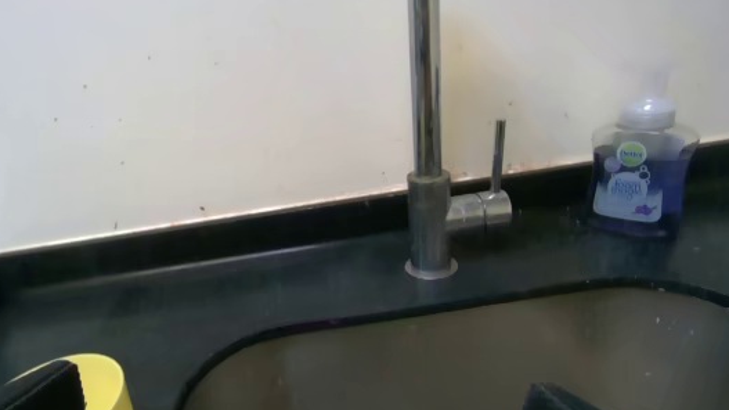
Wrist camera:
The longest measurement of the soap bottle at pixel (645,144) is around 13.2 centimetres.
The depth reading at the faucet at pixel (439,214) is 40.4 centimetres.
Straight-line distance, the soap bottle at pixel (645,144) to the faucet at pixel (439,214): 21.9 centimetres.
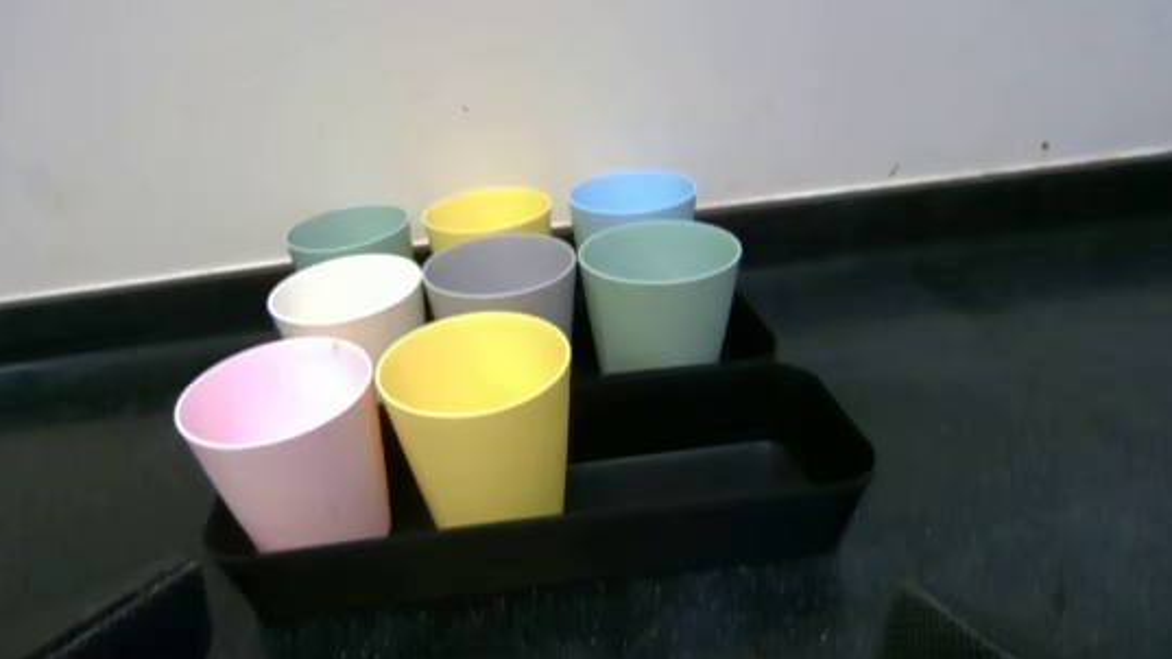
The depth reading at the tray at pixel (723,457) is 33.2 centimetres.
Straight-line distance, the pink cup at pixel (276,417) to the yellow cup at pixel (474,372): 8.4 centimetres.
